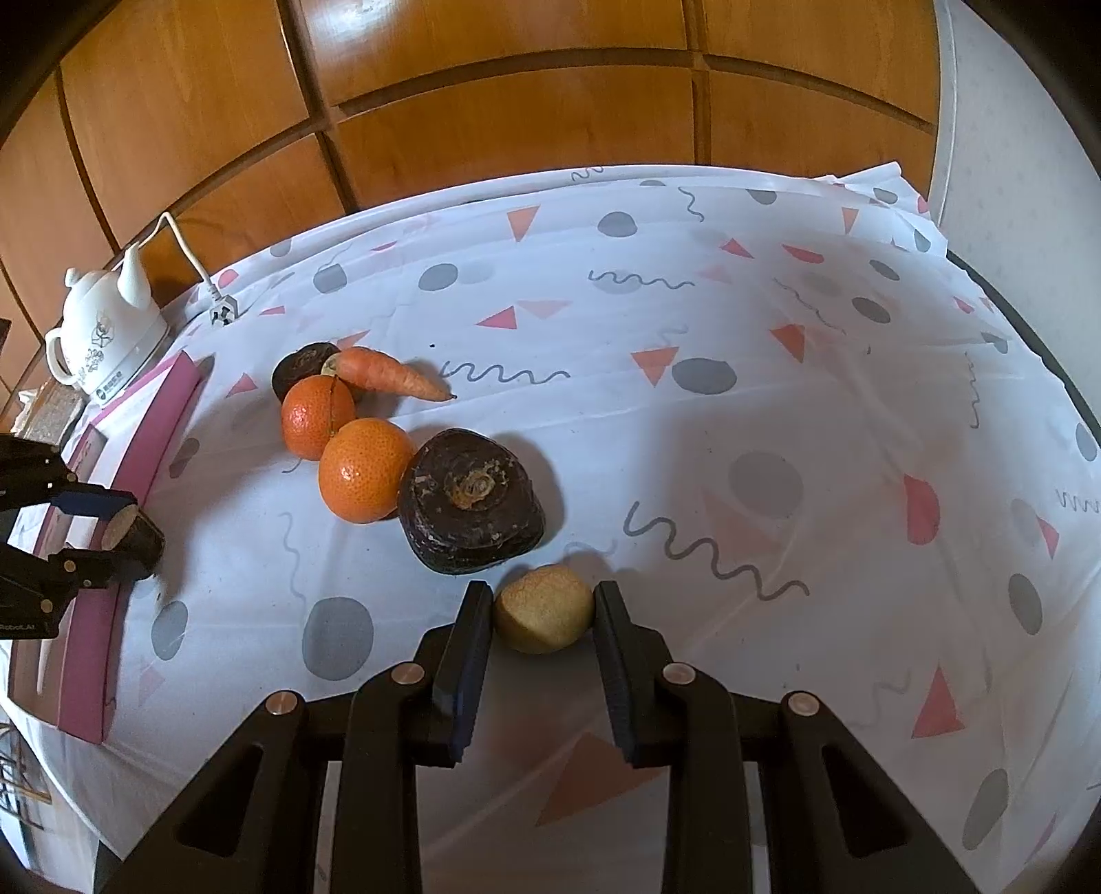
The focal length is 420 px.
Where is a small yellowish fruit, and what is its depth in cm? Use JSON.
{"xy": [543, 608], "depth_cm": 11.0}
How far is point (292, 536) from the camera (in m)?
0.158
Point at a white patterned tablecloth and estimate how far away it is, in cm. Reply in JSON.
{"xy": [688, 344], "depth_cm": 20.0}
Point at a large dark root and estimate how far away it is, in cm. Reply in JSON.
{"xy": [471, 498], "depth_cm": 13.3}
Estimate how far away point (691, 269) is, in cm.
24.5
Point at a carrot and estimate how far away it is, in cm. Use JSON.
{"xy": [392, 374], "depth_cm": 18.4}
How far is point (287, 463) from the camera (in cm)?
18.5
